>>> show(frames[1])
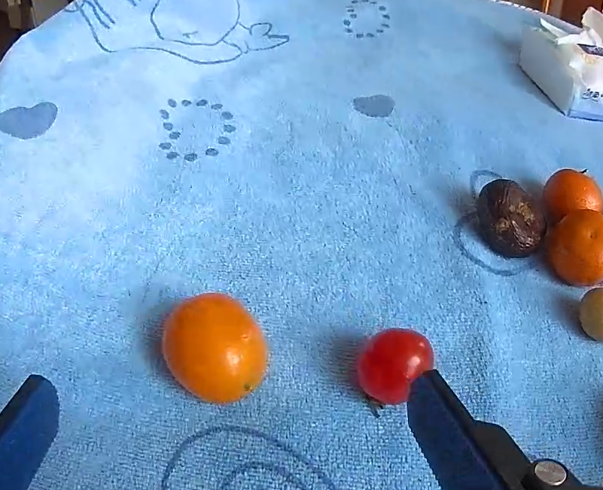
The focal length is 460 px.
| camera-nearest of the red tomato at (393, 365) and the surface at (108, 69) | The red tomato at (393, 365) |
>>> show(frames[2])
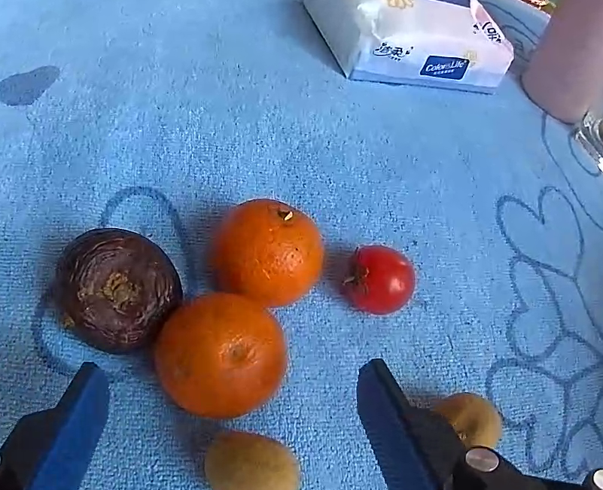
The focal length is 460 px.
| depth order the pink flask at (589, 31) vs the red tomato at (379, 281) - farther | The pink flask |
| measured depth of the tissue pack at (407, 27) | 0.245 m |
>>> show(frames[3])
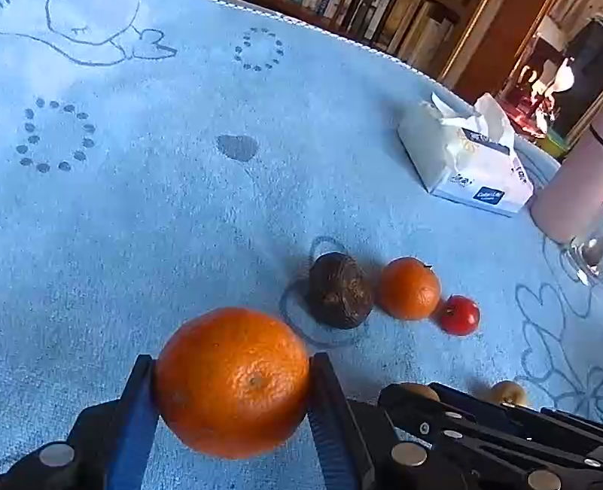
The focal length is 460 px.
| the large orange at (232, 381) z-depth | 0.101 m |
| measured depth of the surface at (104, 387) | 0.173 m |
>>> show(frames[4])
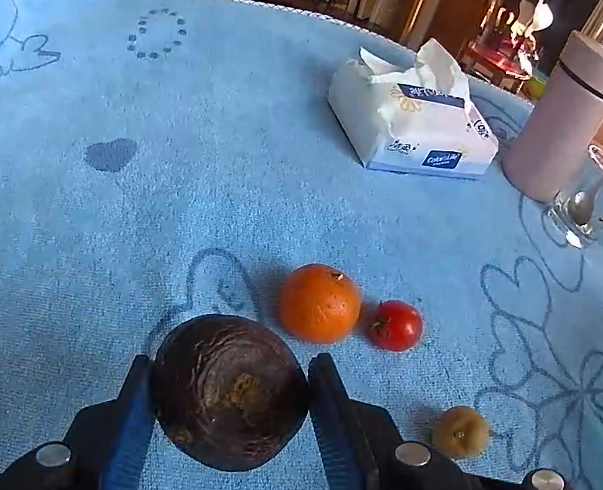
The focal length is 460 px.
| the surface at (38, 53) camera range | 0.306 m |
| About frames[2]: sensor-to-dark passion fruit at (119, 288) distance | 0.134 m |
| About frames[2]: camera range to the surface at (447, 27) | 0.256 m |
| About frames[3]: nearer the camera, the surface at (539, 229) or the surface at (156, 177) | The surface at (156, 177) |
